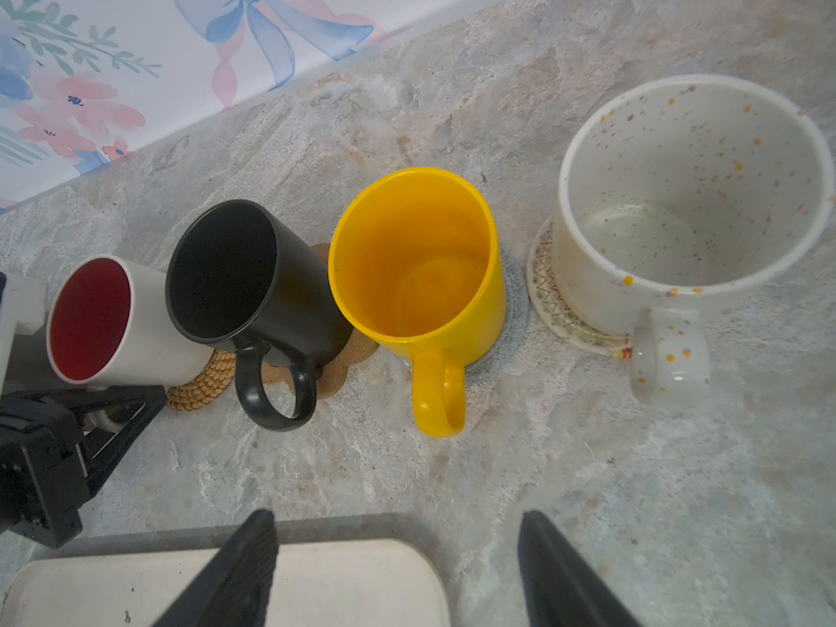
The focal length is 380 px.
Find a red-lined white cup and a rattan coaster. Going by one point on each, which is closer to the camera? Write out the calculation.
Red-lined white cup: at (130, 334), depth: about 25.4 cm
Rattan coaster: at (187, 396), depth: about 32.5 cm
Depths: 25.4 < 32.5
Closer: red-lined white cup
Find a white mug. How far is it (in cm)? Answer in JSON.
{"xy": [697, 189], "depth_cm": 20.0}
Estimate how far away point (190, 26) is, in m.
0.367
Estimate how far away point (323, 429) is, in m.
0.282
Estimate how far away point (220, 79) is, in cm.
41.6
